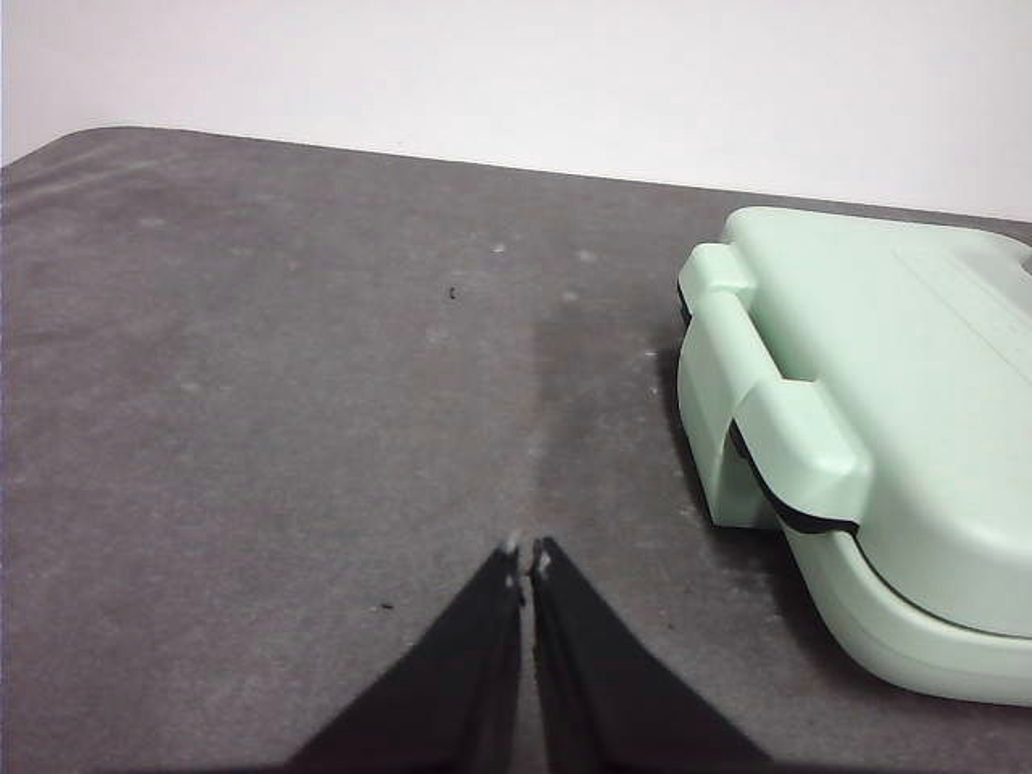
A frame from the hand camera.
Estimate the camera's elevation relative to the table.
Roughly 20.6 cm

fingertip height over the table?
Roughly 11.4 cm

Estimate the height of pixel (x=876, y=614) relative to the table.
Roughly 4.6 cm

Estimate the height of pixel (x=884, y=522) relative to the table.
Roughly 7.1 cm

